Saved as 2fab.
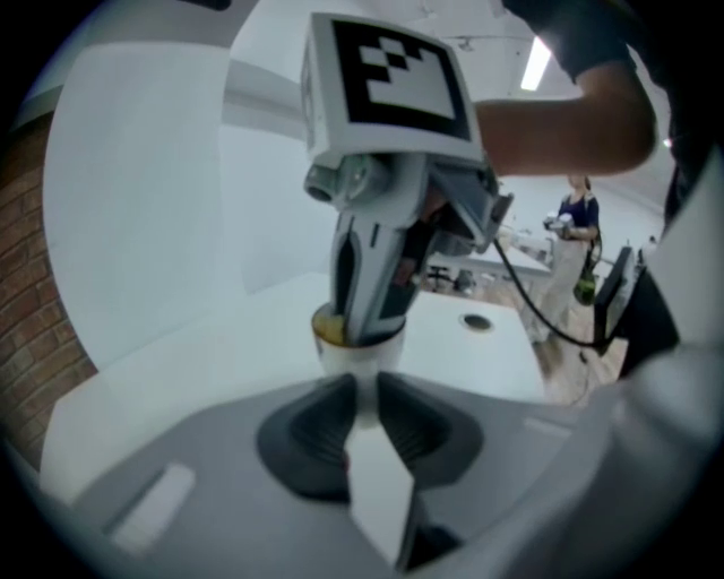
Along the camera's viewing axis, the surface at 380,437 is 120 mm out.
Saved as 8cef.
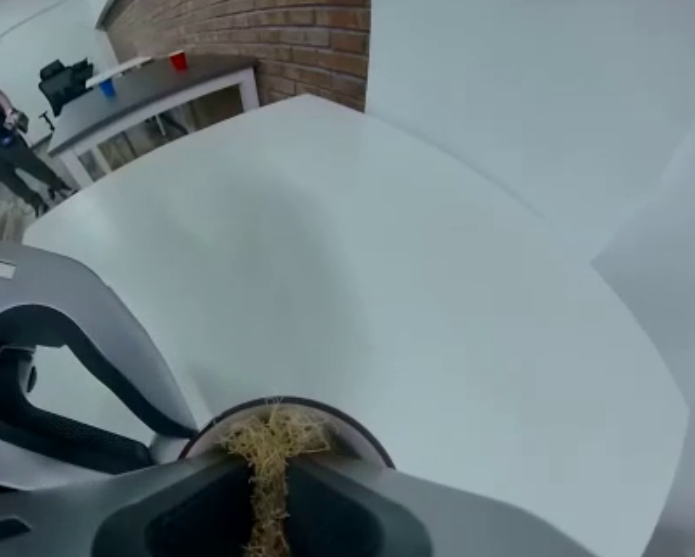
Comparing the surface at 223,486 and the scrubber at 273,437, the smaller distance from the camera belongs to the surface at 223,486.
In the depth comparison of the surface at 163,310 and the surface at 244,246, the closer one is the surface at 163,310.
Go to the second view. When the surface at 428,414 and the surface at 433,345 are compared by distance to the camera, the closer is the surface at 428,414.
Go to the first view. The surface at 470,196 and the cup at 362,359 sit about 118 mm from each other.
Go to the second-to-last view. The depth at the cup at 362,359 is 113 mm.
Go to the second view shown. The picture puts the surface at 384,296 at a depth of 215 mm.
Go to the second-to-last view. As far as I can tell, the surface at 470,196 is 74 mm from the camera.
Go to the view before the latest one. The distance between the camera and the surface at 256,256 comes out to 421 mm.
